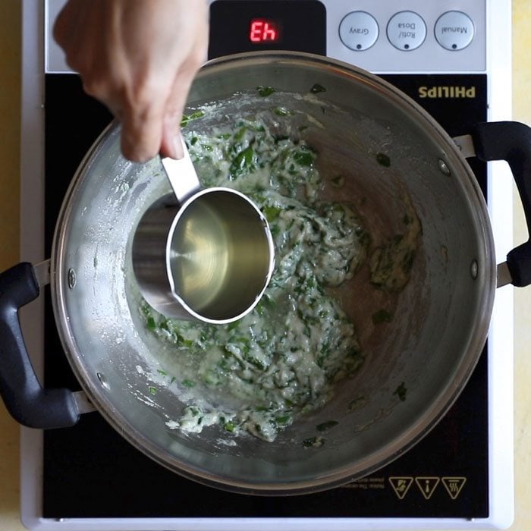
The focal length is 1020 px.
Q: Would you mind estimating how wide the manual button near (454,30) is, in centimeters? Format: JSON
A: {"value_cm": 2.2}
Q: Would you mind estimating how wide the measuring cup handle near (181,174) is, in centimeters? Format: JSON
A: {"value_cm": 1.6}
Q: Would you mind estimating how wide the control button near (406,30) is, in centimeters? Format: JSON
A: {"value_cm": 2.2}
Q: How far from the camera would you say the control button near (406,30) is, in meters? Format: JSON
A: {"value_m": 0.577}
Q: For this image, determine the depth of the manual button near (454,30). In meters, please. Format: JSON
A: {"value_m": 0.578}
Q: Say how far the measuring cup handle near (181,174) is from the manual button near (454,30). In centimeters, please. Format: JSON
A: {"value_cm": 17.5}
